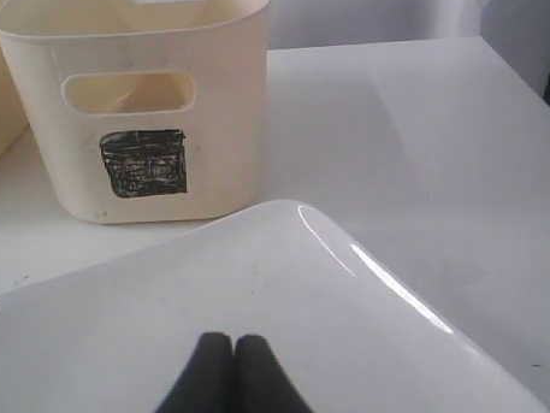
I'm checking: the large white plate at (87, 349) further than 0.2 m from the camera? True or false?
True.
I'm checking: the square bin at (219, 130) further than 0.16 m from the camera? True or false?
True.
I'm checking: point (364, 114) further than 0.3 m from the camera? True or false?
True.
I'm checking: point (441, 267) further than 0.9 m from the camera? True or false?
False.
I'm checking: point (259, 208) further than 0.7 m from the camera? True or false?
False.
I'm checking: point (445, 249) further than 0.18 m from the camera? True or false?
True.
